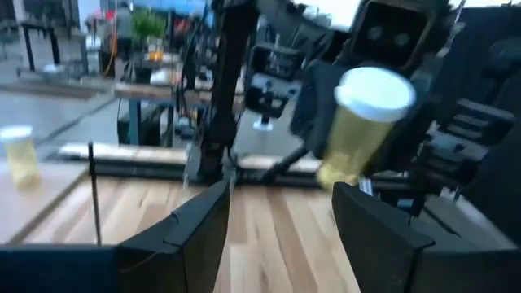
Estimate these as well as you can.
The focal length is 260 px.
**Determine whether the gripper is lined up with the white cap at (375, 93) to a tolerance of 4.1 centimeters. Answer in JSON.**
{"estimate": false}

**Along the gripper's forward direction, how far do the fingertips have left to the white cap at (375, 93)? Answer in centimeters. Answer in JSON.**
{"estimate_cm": 3.6}

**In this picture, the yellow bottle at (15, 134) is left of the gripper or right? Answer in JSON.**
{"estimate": "left"}

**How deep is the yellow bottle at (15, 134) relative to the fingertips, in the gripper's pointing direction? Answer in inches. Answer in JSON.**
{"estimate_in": 6.9}

